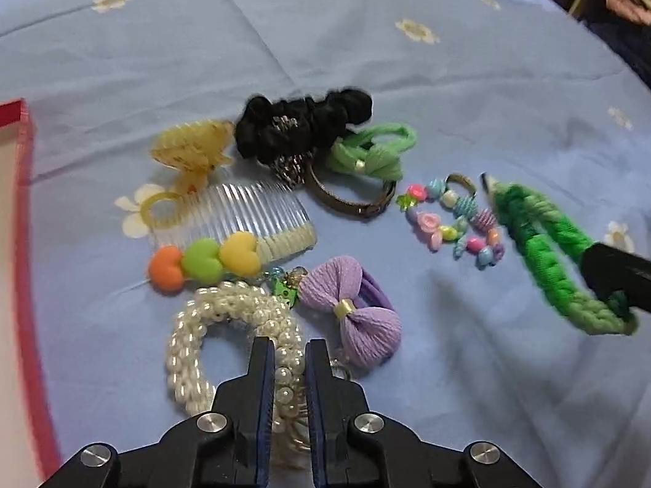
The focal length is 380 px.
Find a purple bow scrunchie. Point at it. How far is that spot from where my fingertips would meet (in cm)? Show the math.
Where the fingertips would meet: at (287, 353), depth ~ 13.1 cm
Purple bow scrunchie: at (371, 330), depth ~ 15.1 cm
Forward = object depth - fingertip depth = 15.1 - 13.1 = 2.0 cm
Right of the fingertips ~ 3.4 cm
Down from the fingertips ~ -0.3 cm
Straight-line distance = sqrt(forward**2 + right**2 + down**2) = sqrt(2.0**2 + 3.4**2 + (-0.3)**2) = 4.0 cm
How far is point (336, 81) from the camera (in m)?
0.27
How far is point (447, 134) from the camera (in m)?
0.26
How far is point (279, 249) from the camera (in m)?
0.18
